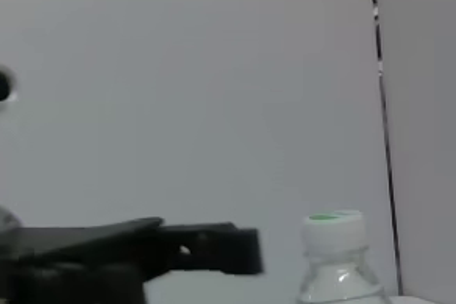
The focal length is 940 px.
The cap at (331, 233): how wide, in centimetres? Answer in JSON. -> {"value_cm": 2.0}
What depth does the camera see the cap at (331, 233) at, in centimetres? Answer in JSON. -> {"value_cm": 47.5}
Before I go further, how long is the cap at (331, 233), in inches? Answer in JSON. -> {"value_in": 1.2}
